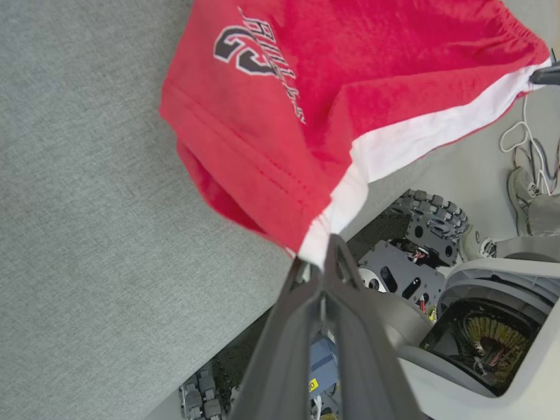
Of the surface at [78, 238] and the surface at [285, 145], which one is farther from the camera?
A) the surface at [78, 238]
B) the surface at [285, 145]

A

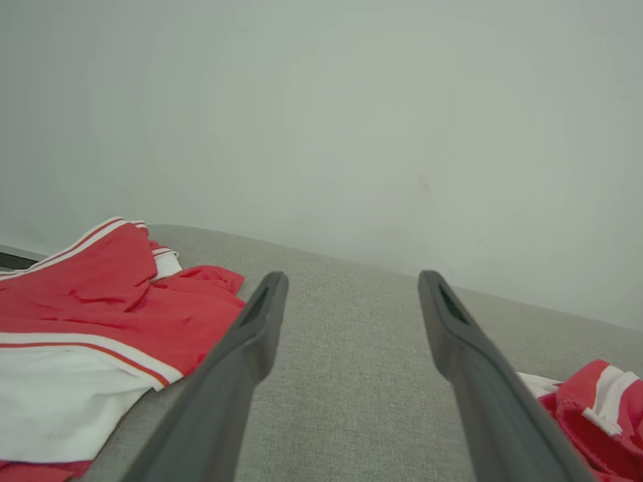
Of the surface at [359, 164] and the surface at [12, 427], which one is farther from the camera?
A) the surface at [12, 427]
B) the surface at [359, 164]

B

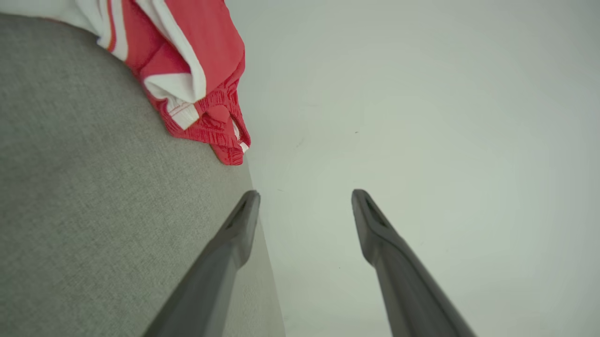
Of the surface at [273, 196] and the surface at [47, 321], which one is farther from the camera?
A) the surface at [47, 321]
B) the surface at [273, 196]

B

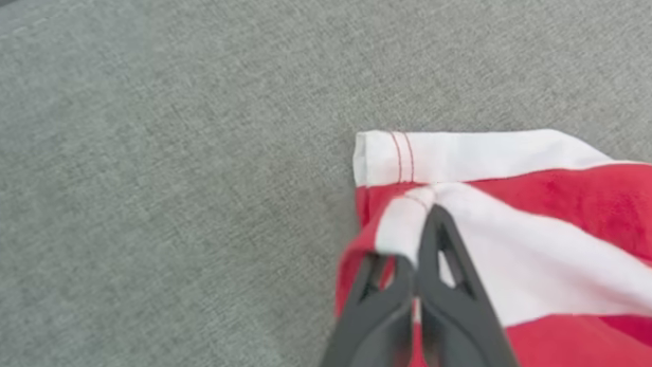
Of the surface at [602, 93] and the surface at [376, 85], which one is farther from the camera?
A) the surface at [376, 85]
B) the surface at [602, 93]

B

